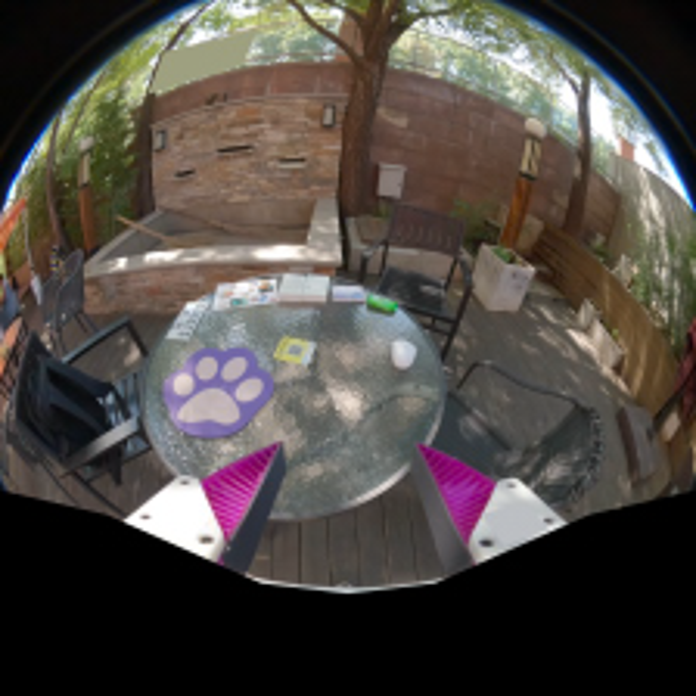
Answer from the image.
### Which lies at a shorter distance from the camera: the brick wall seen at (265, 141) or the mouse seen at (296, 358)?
mouse

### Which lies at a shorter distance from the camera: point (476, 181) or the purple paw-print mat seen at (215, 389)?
purple paw-print mat seen at (215, 389)

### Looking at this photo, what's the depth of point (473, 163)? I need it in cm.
277.3

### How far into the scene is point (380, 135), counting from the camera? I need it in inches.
101.7

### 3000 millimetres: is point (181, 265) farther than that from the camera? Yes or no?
No.

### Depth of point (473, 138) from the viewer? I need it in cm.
250.3

